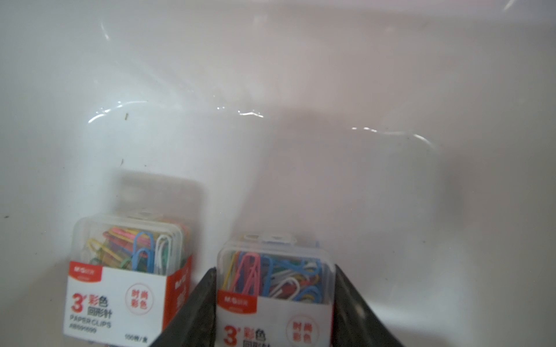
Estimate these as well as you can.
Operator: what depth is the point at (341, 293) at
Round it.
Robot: About 0.08 metres.
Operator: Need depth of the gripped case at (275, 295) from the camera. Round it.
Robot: About 0.07 metres.
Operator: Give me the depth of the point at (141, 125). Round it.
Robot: About 0.11 metres.
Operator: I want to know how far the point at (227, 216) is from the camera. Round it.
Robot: About 0.11 metres.
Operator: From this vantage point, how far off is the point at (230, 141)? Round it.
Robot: About 0.11 metres.
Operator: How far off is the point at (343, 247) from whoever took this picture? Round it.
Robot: About 0.11 metres.
